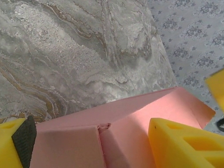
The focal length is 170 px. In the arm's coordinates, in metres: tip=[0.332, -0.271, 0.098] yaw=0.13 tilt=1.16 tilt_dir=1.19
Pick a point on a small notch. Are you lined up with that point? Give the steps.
Small notch: at (103, 126)
Spot straight below the gripper: (89, 127)
Error right in the image ≈ -0.005 m (measured parallel to the ground, though from here the point appears right of the landing spot)
Error up in the image ≈ -0.001 m
Image right, in the arm's axes = (cos(yaw), sin(yaw)) = (cos(0.13), sin(0.13)) = (0.992, 0.130)
Image up, in the arm's axes = (-sin(yaw), cos(yaw)) = (-0.130, 0.992)
Move = error right × image right + error up × image up = -0.005 × (0.992, 0.130) + (-0.001) × (-0.130, 0.992) = (-0.005, -0.002) m
Target = tip + move = (0.332, -0.271) + (-0.005, -0.002) = (0.327, -0.273) m
Length of the move = √((-0.005)² + (-0.002)²) = 0.005 m
Lined up (within 0.02 m)? 0.005 < 0.02, so yes
